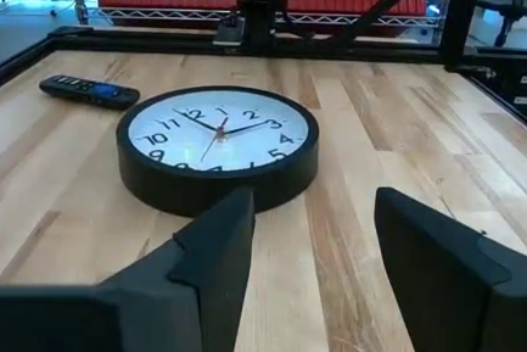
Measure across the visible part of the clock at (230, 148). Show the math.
True size ≈ 20.7 cm
Edge pixels: (118, 158), (317, 141)
Apparent size = √((317 − 118)² + (158 − 141)²) = 200 px
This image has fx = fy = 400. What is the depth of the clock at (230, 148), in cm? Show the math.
Depth = focal length × true size ÷ apparent size = 400 × 20.7 ÷ 200 = 41.4 cm
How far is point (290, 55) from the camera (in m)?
0.835
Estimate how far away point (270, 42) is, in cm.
80.3
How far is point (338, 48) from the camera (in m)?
0.839
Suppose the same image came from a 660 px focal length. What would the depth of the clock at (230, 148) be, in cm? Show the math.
Depth = focal length × true size ÷ apparent size = 660 × 20.7 ÷ 200 = 68.3 cm
